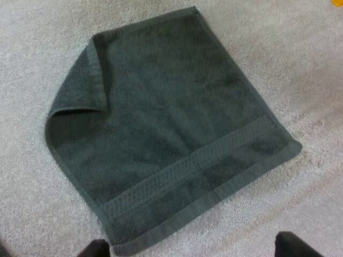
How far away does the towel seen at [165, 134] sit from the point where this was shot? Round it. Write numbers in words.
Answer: thirty-nine centimetres
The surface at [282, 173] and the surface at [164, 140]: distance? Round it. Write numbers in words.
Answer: fifteen centimetres
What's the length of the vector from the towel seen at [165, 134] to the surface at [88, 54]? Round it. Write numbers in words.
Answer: fourteen centimetres
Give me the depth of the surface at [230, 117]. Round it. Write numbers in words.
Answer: forty-two centimetres
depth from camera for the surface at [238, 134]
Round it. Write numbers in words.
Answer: forty-one centimetres
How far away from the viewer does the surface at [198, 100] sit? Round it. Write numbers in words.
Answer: forty-two centimetres
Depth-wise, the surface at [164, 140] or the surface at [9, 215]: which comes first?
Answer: the surface at [9, 215]
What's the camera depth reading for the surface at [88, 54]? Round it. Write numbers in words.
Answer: forty-one centimetres
